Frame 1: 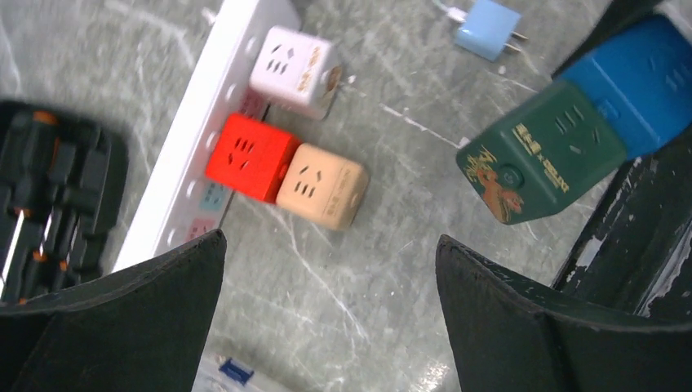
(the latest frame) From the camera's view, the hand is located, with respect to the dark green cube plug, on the left.
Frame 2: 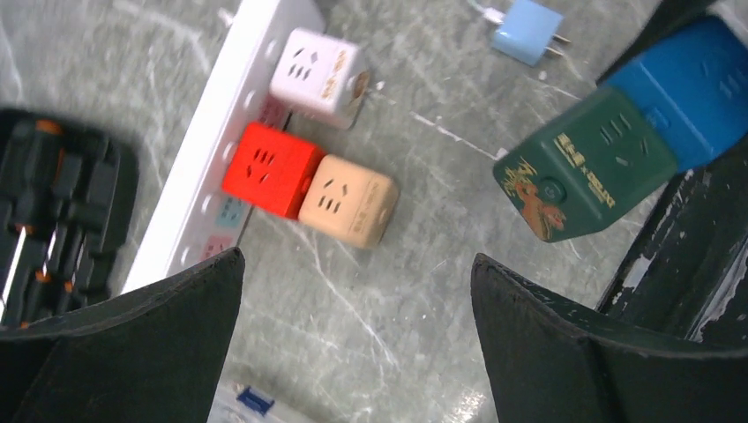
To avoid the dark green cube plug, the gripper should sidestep left.
